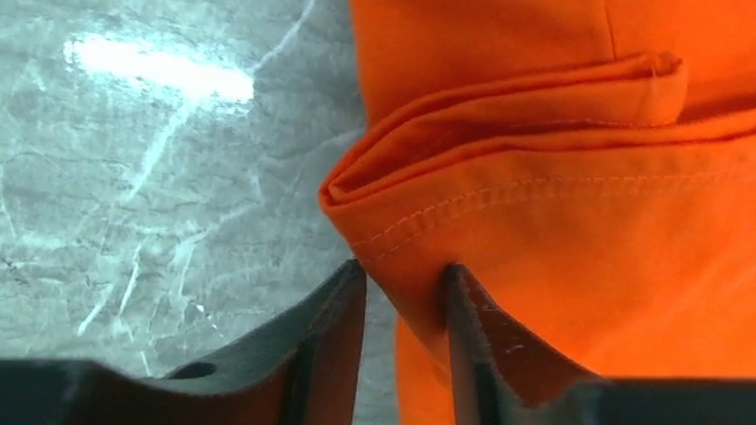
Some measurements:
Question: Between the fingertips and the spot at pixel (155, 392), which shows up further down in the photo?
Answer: the spot at pixel (155, 392)

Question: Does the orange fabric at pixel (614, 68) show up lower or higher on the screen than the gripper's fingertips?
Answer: higher

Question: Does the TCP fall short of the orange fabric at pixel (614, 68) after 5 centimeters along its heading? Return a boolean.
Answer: false

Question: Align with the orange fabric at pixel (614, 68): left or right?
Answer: right

